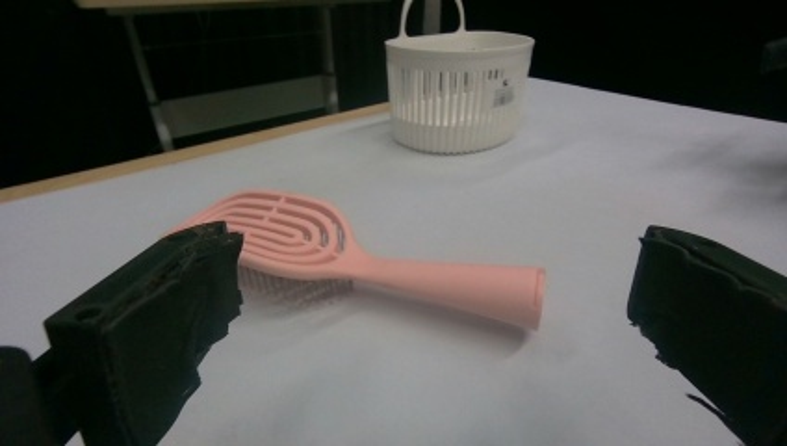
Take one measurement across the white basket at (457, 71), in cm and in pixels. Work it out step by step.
Actual size ≈ 13.9 cm
Edges: (388, 77), (526, 77)
Size in pixels = 526 - 388 = 138 px
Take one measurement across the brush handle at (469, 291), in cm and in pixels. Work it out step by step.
Actual size ≈ 8.9 cm
Edges: (365, 281), (541, 298)
Size in pixels = sqrt((541 - 365)^2 + (298 - 281)^2) = 177 px
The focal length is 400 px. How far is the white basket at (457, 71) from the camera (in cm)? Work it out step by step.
Depth = focal length * actual size / size in pixels = 400 * 13.9 / 138 = 40.3 cm
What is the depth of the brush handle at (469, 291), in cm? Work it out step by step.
Depth = focal length * actual size / size in pixels = 400 * 8.9 / 177 = 20.1 cm
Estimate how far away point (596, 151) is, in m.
0.424
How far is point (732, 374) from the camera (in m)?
0.070
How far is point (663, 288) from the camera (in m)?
0.081
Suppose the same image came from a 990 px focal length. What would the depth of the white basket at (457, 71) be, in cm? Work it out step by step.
Depth = focal length * actual size / size in pixels = 990 * 13.9 / 138 = 99.7 cm
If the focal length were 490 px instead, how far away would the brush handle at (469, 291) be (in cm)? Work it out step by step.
Depth = focal length * actual size / size in pixels = 490 * 8.9 / 177 = 24.6 cm
